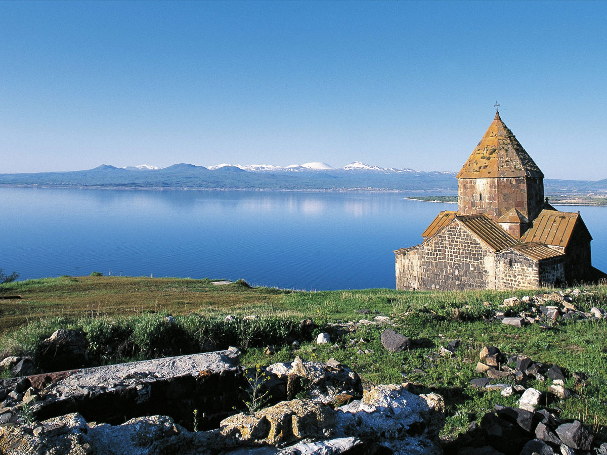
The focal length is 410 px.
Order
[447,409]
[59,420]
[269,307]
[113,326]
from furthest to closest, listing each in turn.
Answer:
[269,307], [113,326], [447,409], [59,420]

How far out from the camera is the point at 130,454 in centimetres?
291

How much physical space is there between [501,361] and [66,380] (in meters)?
5.69

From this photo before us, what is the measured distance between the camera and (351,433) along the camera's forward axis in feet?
11.2

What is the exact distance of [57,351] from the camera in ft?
19.9

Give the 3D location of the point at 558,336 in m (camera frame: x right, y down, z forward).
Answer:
(4.58, 1.97, 7.35)

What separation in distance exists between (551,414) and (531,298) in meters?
6.71

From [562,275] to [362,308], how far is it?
8.07 meters

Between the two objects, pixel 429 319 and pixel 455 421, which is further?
pixel 429 319

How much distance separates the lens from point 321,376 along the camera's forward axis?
15.2ft

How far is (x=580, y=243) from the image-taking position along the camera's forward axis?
50.4ft

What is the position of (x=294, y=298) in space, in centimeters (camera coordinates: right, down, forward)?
(-31, 249, 1443)

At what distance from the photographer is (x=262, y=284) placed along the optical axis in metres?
34.7

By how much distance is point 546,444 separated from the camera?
3846 mm

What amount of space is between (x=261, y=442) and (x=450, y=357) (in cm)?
419

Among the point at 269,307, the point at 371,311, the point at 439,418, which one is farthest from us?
the point at 269,307

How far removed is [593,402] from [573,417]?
52 centimetres

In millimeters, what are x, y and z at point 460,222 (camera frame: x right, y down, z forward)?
(5722, -175, 14906)

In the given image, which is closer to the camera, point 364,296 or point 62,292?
point 364,296

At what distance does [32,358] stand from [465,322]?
25.0ft

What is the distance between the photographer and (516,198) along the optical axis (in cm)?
1546

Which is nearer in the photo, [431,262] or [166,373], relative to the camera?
[166,373]

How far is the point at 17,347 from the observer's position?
6.02 metres
